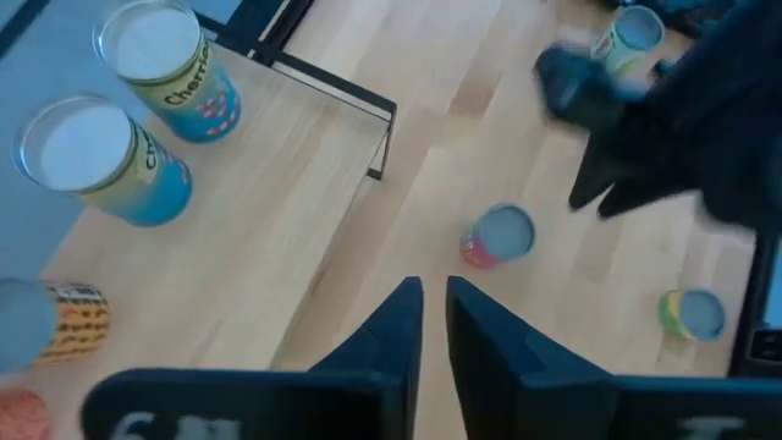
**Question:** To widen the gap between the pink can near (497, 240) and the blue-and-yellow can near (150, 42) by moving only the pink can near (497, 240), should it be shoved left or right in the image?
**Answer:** Right

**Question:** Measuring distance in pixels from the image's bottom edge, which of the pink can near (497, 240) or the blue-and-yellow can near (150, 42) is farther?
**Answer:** The blue-and-yellow can

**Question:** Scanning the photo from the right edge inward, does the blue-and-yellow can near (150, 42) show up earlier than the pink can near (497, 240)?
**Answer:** No

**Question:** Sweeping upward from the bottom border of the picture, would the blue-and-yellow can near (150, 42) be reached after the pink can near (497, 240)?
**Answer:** Yes

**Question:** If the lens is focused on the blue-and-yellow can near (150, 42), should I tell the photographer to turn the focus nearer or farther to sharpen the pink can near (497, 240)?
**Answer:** Farther

